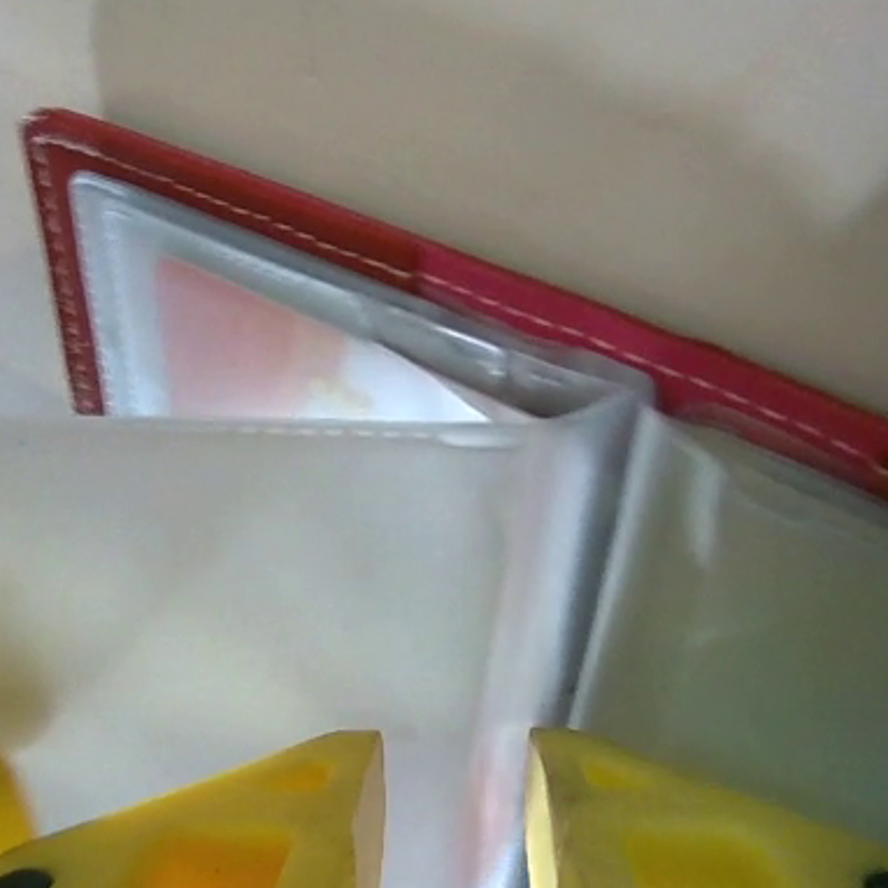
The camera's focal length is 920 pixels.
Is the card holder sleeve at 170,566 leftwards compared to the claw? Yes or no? yes
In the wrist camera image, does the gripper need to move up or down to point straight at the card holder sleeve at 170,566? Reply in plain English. Up, as the camera sees it.
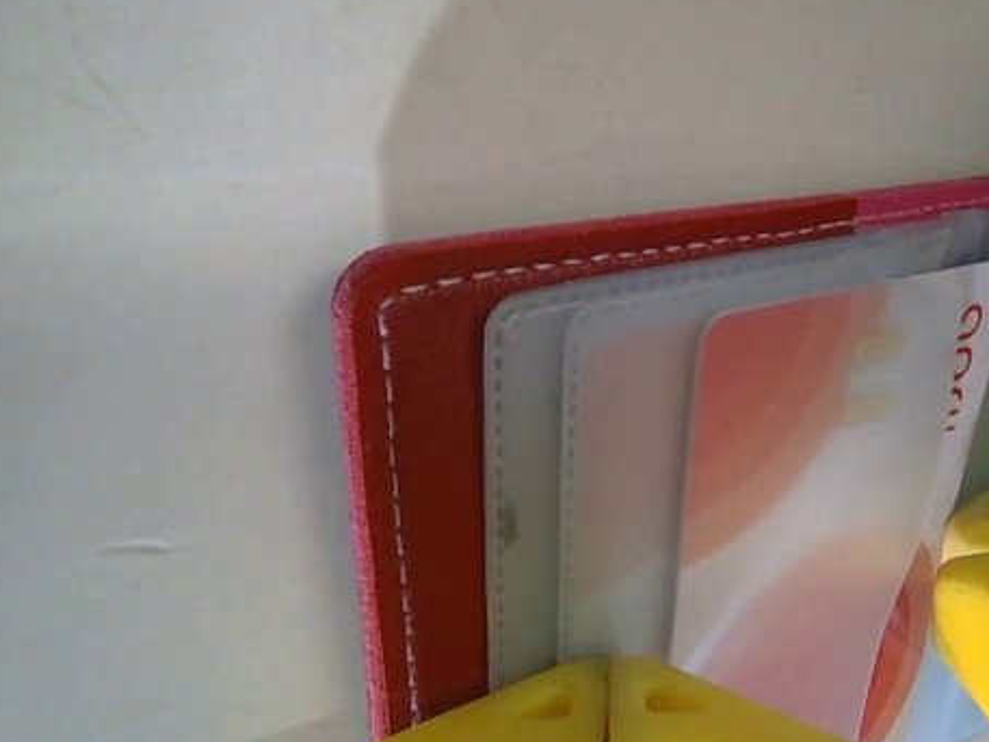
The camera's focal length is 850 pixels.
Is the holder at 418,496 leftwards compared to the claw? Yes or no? yes
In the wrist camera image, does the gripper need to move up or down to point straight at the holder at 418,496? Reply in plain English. Up, as the camera sees it.
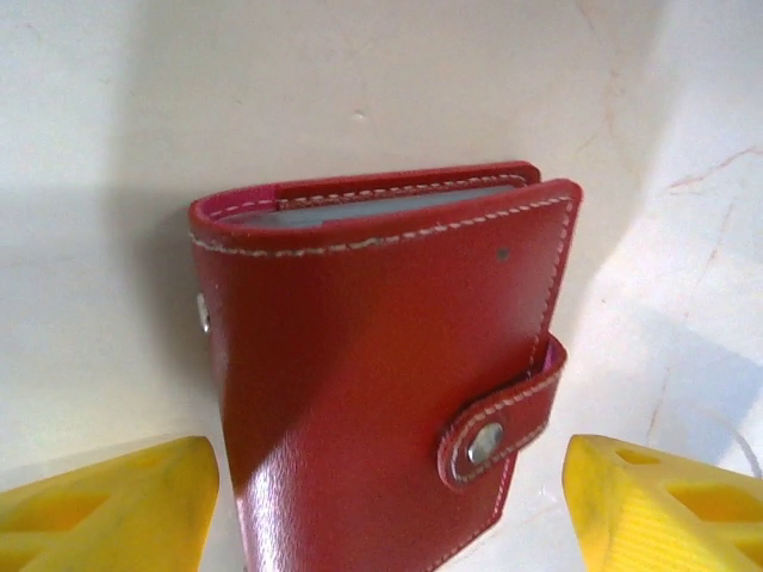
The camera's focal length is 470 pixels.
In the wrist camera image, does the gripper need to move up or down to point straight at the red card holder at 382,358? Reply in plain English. Up, as the camera sees it.
